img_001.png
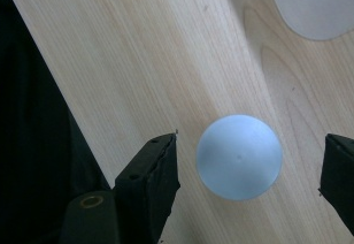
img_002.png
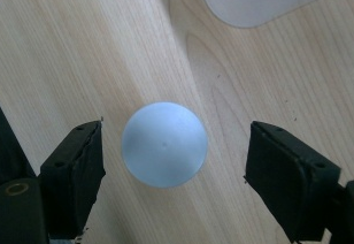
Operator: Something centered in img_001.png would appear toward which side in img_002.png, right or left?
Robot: Left
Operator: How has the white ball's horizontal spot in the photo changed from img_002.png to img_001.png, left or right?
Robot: Right
